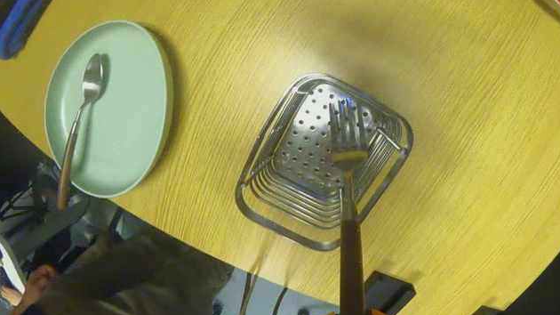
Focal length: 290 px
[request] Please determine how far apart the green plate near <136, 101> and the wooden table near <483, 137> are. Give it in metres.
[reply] Approximately 0.342 m
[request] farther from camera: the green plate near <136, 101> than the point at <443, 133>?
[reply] Yes
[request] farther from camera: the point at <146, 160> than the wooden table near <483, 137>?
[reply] Yes
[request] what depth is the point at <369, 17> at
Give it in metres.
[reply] Approximately 0.220 m
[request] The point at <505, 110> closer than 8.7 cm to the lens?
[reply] No
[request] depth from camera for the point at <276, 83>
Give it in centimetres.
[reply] Approximately 25.0 cm
